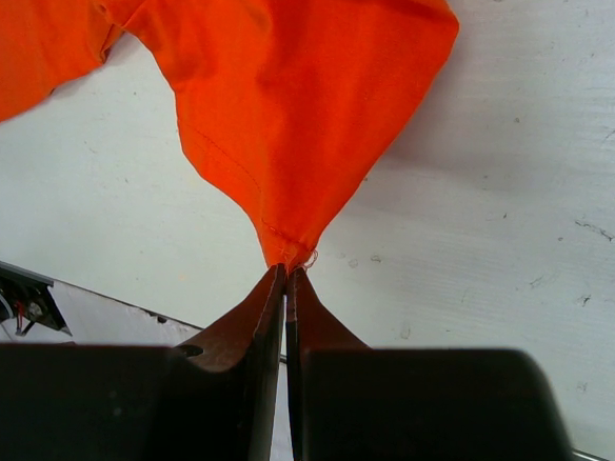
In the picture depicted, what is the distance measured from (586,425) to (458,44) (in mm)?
212

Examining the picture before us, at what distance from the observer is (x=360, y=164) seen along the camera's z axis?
0.178 metres

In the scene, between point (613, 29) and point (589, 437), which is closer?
point (613, 29)

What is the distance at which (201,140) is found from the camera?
22.4 cm

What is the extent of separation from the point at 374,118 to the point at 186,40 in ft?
0.354

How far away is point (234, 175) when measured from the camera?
0.711 feet

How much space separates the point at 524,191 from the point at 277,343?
140mm

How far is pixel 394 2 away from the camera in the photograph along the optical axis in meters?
0.157

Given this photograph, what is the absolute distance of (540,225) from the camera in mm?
181

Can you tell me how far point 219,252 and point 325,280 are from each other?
8.2cm

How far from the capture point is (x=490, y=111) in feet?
0.547

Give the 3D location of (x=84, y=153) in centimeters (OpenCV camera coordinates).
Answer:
(-16.7, -5.8, 30.5)

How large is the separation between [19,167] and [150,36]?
0.231 meters

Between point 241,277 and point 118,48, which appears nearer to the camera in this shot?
point 118,48

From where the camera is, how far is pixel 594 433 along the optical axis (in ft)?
0.734

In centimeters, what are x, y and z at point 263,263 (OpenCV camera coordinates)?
(-2.9, 2.2, 27.6)

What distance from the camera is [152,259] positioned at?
0.335 metres

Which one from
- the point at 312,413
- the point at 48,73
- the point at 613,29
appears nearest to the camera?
the point at 312,413

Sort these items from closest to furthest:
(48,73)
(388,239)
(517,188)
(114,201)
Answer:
(517,188) → (388,239) → (48,73) → (114,201)

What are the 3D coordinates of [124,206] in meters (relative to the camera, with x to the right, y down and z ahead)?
(-0.141, -0.018, 0.316)

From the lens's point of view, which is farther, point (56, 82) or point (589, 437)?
point (56, 82)

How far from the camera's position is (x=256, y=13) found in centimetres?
17.7

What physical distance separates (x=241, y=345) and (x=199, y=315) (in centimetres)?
28.2
